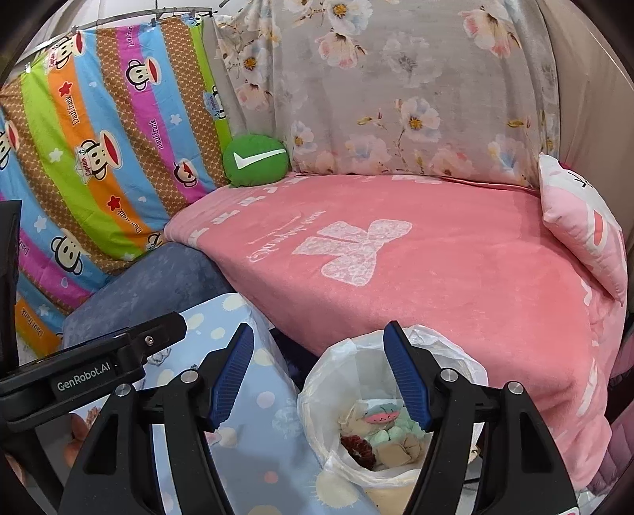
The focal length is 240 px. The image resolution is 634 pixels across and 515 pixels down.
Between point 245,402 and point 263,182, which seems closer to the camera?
point 245,402

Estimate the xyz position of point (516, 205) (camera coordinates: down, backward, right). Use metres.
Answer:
(-0.185, -0.556, 0.607)

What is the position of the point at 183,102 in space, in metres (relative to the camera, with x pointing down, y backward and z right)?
(-0.782, -0.842, -0.644)

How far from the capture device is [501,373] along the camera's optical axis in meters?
0.269

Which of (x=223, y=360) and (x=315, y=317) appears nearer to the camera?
(x=223, y=360)

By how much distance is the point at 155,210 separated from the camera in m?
0.930

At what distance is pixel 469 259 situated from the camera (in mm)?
441

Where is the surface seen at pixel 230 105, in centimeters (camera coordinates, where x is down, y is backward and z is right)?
(-85.0, -104.0, -46.9)

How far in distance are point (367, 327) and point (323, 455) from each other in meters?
0.236

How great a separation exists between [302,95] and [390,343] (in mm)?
1113

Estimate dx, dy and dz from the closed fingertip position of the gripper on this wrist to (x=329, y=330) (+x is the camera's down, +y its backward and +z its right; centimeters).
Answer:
(9.6, -36.6, 2.2)

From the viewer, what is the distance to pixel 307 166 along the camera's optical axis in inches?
46.37

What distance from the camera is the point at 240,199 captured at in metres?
1.028

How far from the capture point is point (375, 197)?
767mm

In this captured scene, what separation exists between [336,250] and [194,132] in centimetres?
98.4

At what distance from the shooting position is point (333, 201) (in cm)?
80.8

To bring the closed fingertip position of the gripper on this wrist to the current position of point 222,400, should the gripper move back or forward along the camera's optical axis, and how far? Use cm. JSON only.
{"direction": "back", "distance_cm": 5.5}

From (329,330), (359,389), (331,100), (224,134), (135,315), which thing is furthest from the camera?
(224,134)

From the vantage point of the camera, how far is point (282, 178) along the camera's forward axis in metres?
1.241

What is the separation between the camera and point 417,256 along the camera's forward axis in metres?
0.486

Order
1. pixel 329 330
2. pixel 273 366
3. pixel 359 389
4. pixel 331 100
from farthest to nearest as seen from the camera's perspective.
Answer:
pixel 331 100 → pixel 329 330 → pixel 359 389 → pixel 273 366

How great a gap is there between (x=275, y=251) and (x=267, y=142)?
0.864m

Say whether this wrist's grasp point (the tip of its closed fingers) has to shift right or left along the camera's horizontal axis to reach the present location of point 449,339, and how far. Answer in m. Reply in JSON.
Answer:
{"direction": "right", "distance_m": 0.197}

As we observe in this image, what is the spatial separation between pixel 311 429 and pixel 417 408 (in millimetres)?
255

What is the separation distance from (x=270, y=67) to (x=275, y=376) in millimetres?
1216

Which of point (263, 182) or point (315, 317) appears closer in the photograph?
point (315, 317)

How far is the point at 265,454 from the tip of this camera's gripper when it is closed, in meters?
0.261
